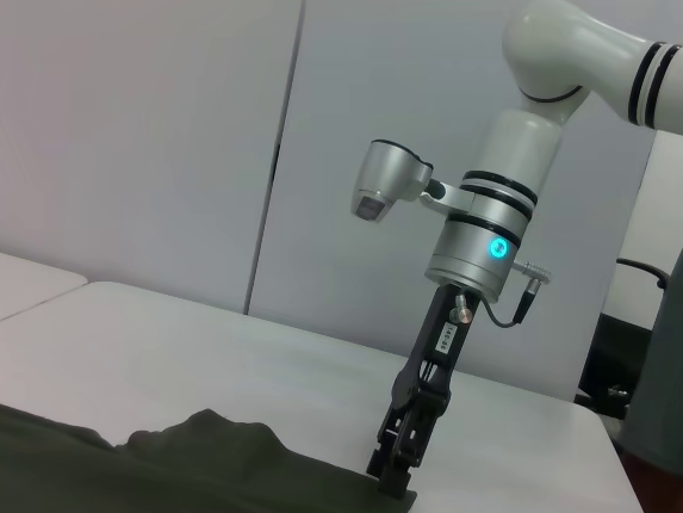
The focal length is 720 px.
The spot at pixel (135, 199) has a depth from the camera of 847mm.
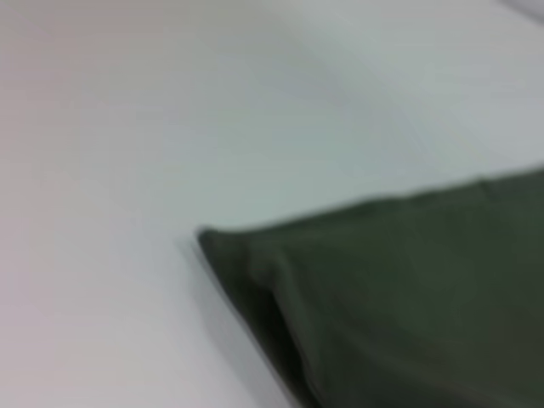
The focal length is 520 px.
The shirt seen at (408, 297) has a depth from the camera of 313mm.
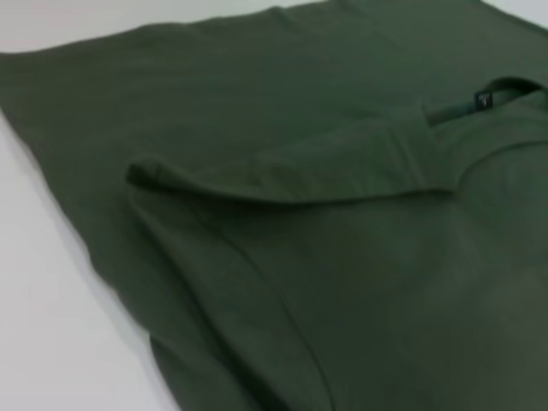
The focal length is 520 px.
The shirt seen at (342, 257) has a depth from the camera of 279mm.
